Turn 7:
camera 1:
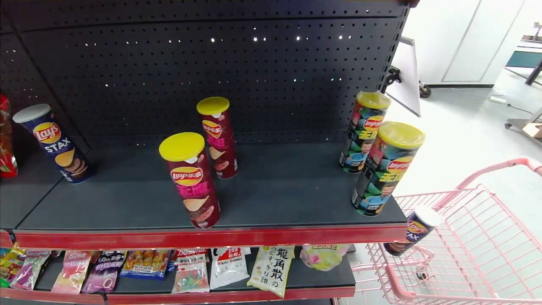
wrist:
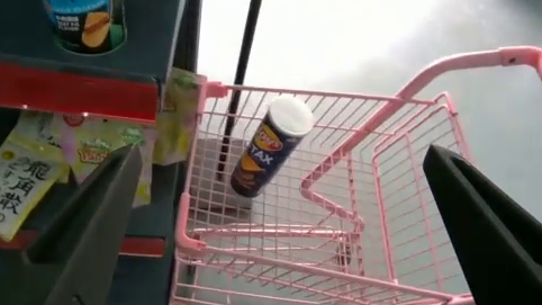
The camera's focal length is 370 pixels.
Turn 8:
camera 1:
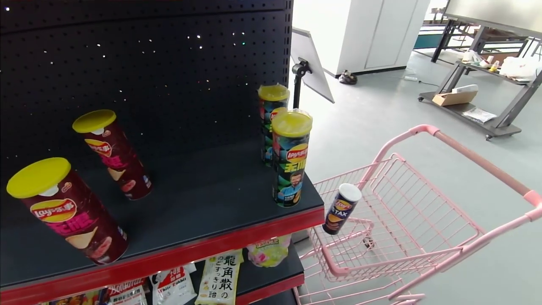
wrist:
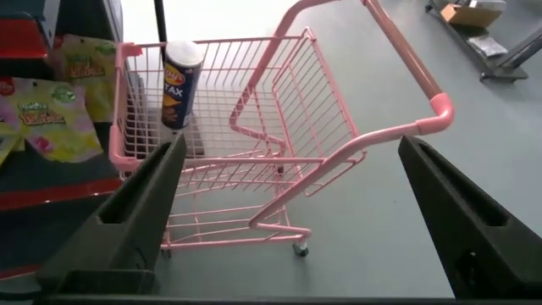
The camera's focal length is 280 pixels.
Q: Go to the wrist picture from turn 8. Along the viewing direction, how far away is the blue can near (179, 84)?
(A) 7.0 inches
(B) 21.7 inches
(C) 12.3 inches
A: (B) 21.7 inches
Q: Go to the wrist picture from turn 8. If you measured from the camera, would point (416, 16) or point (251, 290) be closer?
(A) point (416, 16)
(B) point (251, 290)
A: (B) point (251, 290)
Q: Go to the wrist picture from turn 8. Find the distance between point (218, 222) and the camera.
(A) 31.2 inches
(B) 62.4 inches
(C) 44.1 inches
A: (C) 44.1 inches
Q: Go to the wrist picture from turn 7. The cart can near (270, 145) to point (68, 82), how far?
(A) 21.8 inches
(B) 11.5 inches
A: (B) 11.5 inches
